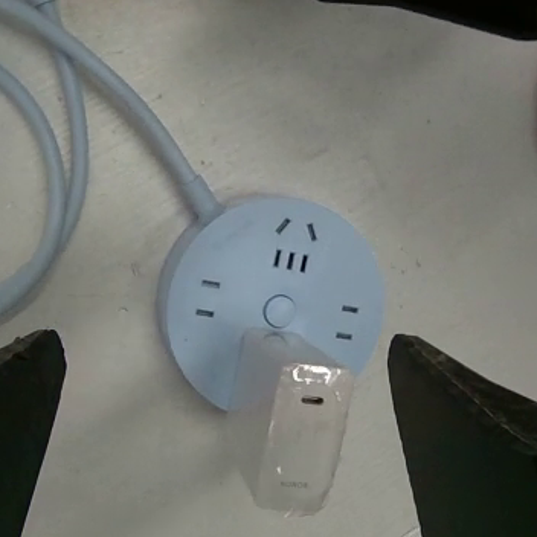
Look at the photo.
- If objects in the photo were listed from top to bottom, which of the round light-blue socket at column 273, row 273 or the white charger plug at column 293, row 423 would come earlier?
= the round light-blue socket
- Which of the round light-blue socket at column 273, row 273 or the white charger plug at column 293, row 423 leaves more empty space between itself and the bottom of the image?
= the round light-blue socket
